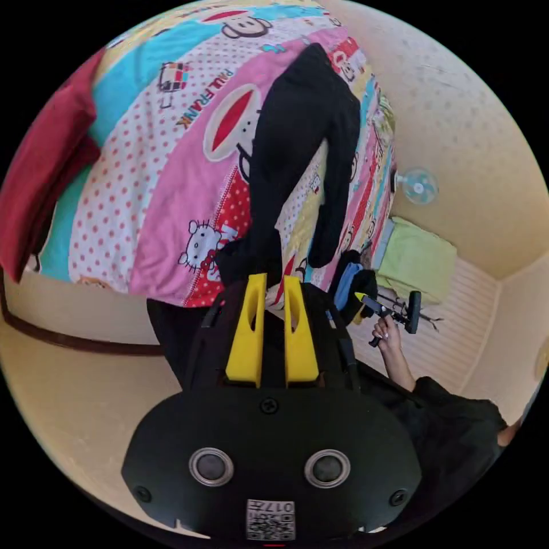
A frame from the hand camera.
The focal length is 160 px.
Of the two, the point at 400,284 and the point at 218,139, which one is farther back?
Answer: the point at 400,284
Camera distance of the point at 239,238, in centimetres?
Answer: approximately 28.3 centimetres
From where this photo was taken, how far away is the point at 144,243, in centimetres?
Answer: approximately 17.7 centimetres
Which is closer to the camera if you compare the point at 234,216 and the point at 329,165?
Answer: the point at 234,216
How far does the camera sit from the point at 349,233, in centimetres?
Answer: approximately 70.1 centimetres
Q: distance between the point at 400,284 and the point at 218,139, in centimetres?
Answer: approximately 239.0 centimetres
